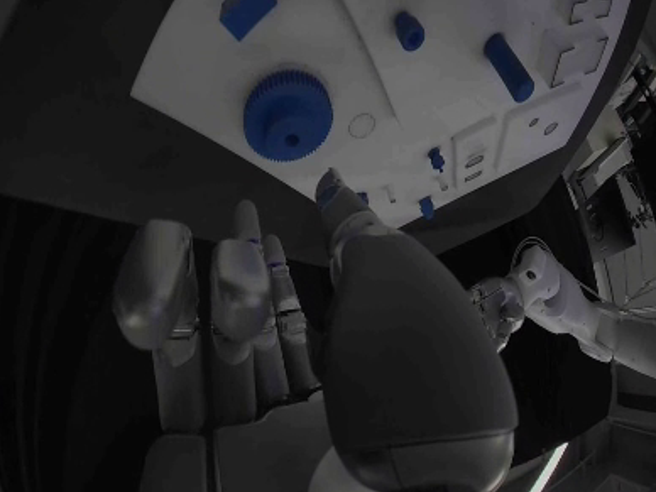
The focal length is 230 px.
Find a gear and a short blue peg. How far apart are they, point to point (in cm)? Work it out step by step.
Gear: at (286, 115), depth ≈ 12.0 cm
Short blue peg: at (408, 27), depth ≈ 8.1 cm
Offset across the image ≈ 6.6 cm
Depth offset = 12.0 - 8.1 = 3.9 cm
Total distance = √(offset across the image² + depth offset²) = √(6.6² + 3.9²) = 7.7 cm
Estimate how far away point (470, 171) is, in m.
0.26
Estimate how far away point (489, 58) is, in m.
0.10
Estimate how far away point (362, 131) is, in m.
0.17
